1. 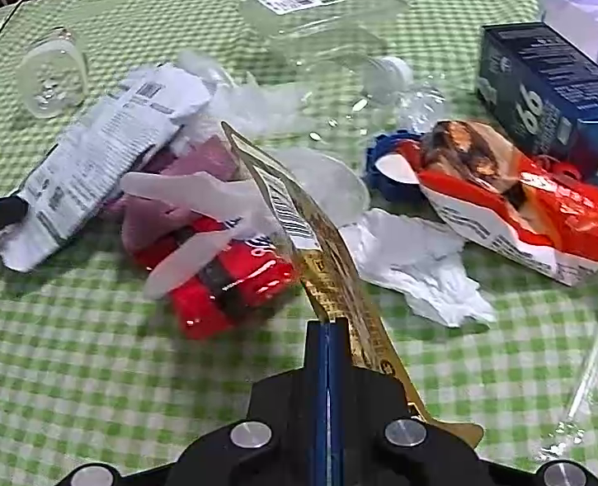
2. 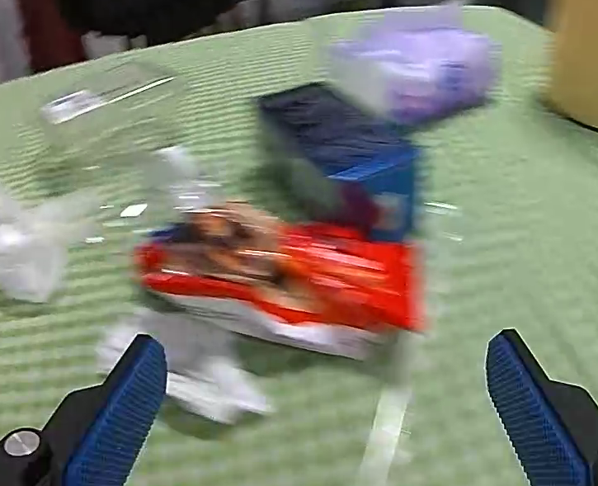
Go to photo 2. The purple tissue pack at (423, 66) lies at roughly 391 mm from the camera.
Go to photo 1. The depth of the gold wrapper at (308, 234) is 162 mm.
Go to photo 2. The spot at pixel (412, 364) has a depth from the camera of 242 mm.
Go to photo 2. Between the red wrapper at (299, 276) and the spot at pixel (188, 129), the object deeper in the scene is the spot at pixel (188, 129).
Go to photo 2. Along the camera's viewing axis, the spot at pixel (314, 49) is 587 mm out.
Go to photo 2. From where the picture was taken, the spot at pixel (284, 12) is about 3115 mm away.
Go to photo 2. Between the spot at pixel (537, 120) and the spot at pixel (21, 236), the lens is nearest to the spot at pixel (21, 236).
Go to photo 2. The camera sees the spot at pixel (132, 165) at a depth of 417 mm.
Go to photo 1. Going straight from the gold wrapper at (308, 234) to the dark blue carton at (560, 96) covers 196 mm.
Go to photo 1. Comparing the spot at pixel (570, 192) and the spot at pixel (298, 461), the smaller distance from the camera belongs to the spot at pixel (298, 461).
